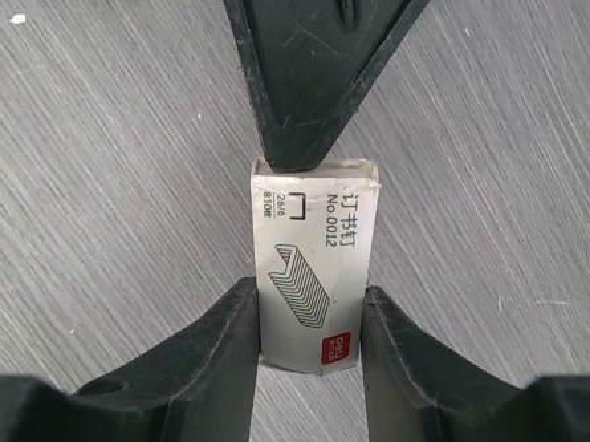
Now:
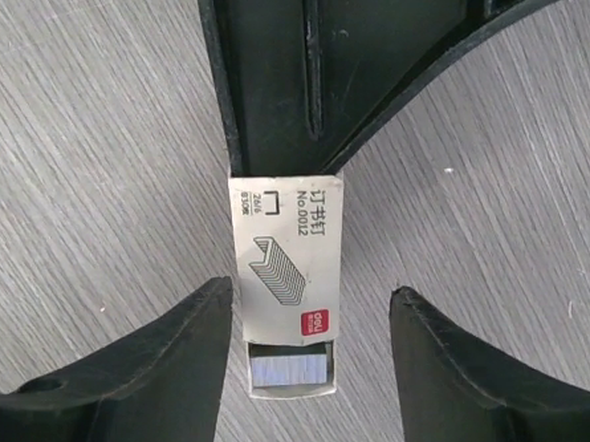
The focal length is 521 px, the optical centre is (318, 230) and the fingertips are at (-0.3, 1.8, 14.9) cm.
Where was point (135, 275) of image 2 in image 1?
[101, 297]
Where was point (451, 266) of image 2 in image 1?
[388, 271]
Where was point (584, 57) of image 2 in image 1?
[486, 82]
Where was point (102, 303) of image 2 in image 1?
[72, 325]
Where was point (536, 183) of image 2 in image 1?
[456, 192]
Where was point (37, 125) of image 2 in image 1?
[6, 167]
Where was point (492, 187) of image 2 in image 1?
[418, 198]
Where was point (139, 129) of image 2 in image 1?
[98, 166]
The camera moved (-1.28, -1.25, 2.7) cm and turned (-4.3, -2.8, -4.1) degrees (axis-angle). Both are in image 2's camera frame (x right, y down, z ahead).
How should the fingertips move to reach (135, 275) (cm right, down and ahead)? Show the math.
Match in image 1: (101, 297)
Lens distortion: small
Corrected for the turn = (101, 297) rotated by (4.3, 2.8, 4.1) degrees = (129, 242)
Parallax in y = 242 - 275 = -33 px
Pixels from centre = 242 - 230 = 12 px
Depth = (focal length * move down - pixels from centre * move ahead) / parallax = (521 * (-1.25) - 12 * 2.7) / (-33) = (-651.25 - 32.4) / (-33) = -683.65 / (-33) = 20.7 cm
Right of the camera = (x - centre x) * depth / focal length = (135 - 318) * 20.7 / 521 = -7.3 cm
Down from the camera = (y - centre y) * depth / focal length = (275 - 230) * 20.7 / 521 = 1.8 cm
From the fingertips = (right, down, depth) - fingertips = (-7.3, 1.8, 20.7) - (-0.3, 1.8, 14.9) = (-7.0, 0.0, 5.8) cm
Between the fingers? no
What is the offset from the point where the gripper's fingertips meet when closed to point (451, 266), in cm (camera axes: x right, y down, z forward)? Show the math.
Match in image 1: (388, 271)
Lens distortion: small
Corrected for the turn = (388, 271) rotated by (4.3, 2.8, 4.1) degrees = (412, 238)
Parallax in x = 412 - 451 = -39 px
Pixels from centre = 412 - 318 = 94 px
Depth = (focal length * move right - pixels from centre * move ahead) / parallax = (521 * (-1.28) - 94 * 2.7) / (-39) = (-666.88 - 253.8) / (-39) = -920.68 / (-39) = 23.6 cm
Right of the camera = (x - centre x) * depth / focal length = (451 - 318) * 23.6 / 521 = 6.0 cm
Down from the camera = (y - centre y) * depth / focal length = (266 - 230) * 23.6 / 521 = 1.6 cm
From the fingertips = (right, down, depth) - fingertips = (6.0, 1.6, 23.6) - (-0.3, 1.8, 14.9) = (6.3, -0.2, 8.7) cm
Between the fingers? no
